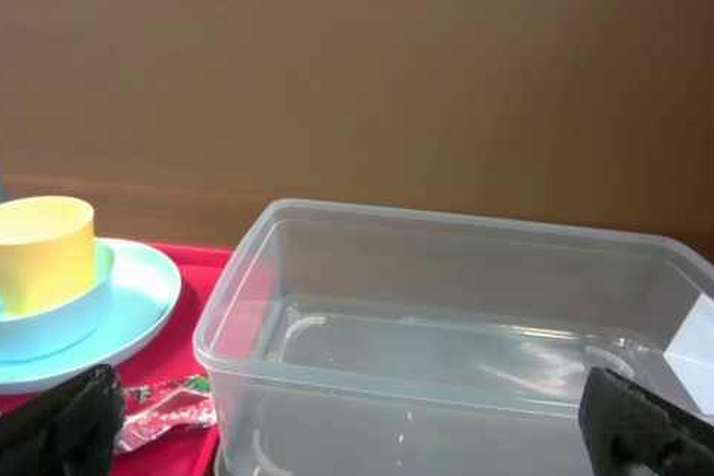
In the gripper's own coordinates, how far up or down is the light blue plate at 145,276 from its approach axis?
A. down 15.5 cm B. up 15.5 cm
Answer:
A.
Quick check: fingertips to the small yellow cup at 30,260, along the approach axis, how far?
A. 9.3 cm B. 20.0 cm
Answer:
B.
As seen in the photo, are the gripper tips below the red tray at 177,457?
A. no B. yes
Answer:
A.
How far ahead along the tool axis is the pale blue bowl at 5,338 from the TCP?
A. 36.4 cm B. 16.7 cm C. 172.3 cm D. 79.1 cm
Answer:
B.
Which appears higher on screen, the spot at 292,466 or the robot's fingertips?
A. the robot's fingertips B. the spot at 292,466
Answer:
A.
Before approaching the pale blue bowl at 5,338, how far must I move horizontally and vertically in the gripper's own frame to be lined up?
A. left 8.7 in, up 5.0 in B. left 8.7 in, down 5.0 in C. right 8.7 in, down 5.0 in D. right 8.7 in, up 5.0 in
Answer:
B.
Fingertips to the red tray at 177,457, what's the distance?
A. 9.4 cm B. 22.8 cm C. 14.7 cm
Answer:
B.
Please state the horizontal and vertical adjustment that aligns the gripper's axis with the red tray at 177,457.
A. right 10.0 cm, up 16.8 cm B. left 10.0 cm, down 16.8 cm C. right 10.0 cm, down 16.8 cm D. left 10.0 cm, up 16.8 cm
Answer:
B.
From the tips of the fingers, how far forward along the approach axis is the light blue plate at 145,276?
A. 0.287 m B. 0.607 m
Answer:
A.
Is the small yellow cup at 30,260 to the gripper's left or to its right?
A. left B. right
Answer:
A.
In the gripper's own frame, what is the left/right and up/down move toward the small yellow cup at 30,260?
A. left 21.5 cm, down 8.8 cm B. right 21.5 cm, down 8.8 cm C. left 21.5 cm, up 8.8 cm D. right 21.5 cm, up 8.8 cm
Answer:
A.
